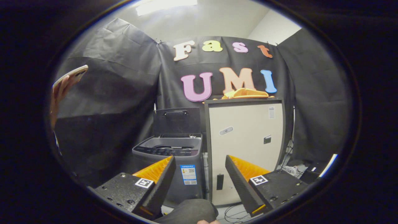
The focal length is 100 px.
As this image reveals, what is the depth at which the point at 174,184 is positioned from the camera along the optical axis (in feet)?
1.331

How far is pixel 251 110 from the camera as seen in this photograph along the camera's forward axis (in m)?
0.361

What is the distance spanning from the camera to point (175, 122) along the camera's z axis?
0.707 meters

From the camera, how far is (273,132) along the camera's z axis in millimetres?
361

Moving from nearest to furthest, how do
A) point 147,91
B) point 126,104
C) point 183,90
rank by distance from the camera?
point 126,104 < point 147,91 < point 183,90

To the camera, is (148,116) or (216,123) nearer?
(216,123)

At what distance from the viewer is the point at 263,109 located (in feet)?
1.168

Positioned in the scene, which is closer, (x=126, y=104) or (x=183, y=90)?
(x=126, y=104)

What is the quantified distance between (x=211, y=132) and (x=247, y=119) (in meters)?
0.156

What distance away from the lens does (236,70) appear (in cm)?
88.1

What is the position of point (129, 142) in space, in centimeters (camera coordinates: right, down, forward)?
(-52.6, 22.5, 59.5)

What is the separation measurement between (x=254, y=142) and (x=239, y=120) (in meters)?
0.127

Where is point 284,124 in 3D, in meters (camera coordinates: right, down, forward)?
(0.387, 0.044, 0.354)

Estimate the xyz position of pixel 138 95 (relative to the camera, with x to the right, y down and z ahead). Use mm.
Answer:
(-480, -177, 668)

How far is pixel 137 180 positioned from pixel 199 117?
2.090 ft

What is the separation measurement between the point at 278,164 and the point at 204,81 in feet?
3.142

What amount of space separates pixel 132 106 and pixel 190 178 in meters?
0.653

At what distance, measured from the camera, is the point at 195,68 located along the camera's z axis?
3.047ft

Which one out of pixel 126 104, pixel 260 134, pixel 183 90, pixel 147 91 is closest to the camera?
pixel 260 134

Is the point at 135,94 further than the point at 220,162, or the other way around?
the point at 135,94

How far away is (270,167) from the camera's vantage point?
1.210 feet

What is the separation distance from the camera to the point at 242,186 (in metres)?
0.066

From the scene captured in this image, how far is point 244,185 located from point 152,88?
3.180 feet
